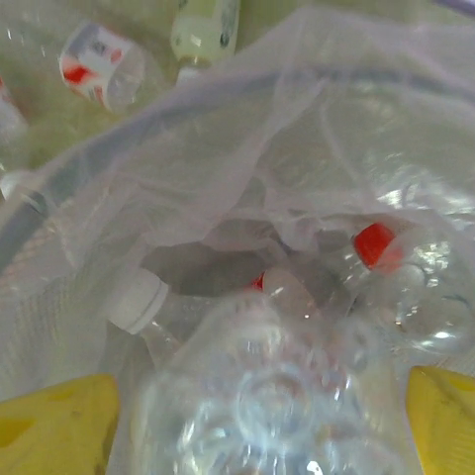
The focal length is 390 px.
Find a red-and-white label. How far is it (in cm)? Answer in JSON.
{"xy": [94, 51], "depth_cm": 34.1}
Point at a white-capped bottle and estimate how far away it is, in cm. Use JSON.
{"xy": [204, 35], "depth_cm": 36.0}
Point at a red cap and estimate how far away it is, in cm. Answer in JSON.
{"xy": [375, 237], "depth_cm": 21.9}
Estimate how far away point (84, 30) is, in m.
0.347
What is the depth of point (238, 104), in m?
0.114
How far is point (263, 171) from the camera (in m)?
0.162
